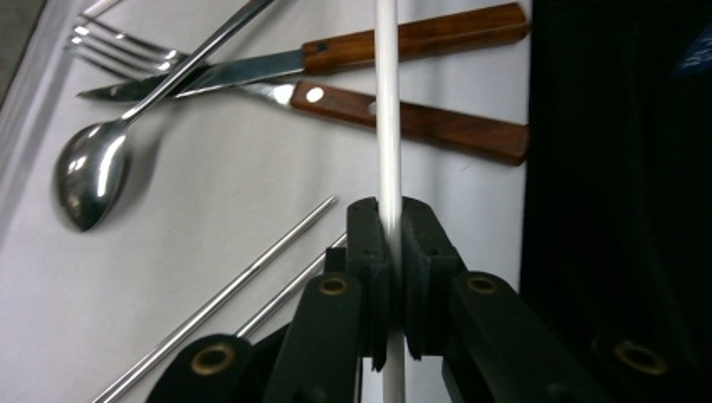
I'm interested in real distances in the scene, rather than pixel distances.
Pixel <141, 346> and pixel <93, 348>: distance?
0.021 metres
Say the depth of pixel <93, 348>.
0.144 metres
Please report the distance between the lens and pixel <141, 346>.
0.143 metres
What's the depth of pixel <622, 120> in this frame?
0.196 metres
Could you estimate how far pixel <165, 79> is from the camera?
0.160 metres
Which of pixel <507, 289> or pixel <76, 252> is the shorter distance from the camera?
pixel <507, 289>
Quick one: depth of pixel <311, 96>?
0.153 metres
